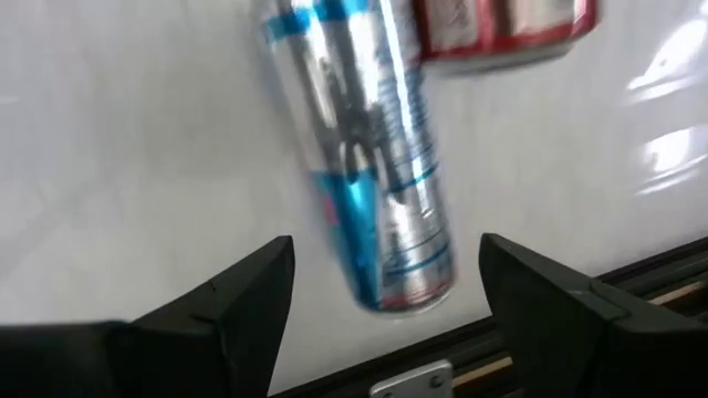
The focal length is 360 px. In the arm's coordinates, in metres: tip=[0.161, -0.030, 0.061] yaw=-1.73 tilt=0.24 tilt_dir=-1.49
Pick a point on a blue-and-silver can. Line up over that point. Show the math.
Blue-and-silver can: at (371, 176)
Where the gripper would land: (364, 228)
Offset right in the picture ≈ 0.002 m
Offset up in the picture ≈ 0.021 m
Picture right, in the arm's axes = (cos(yaw), sin(yaw)) = (cos(-1.73), sin(-1.73)) = (-0.159, -0.987)
Picture up, in the arm's axes = (-sin(yaw), cos(yaw)) = (0.987, -0.159)
Move = offset right × picture right + offset up × picture up = 0.002 × (-0.159, -0.987) + 0.021 × (0.987, -0.159) = (0.020, -0.005) m
Target = tip + move = (0.161, -0.030) + (0.020, -0.005) = (0.181, -0.035) m
Length of the move = √(0.020² + (-0.005)²) = 0.021 m
Lined up already (within 0.02 m)? 0.021 ≥ 0.02, so no
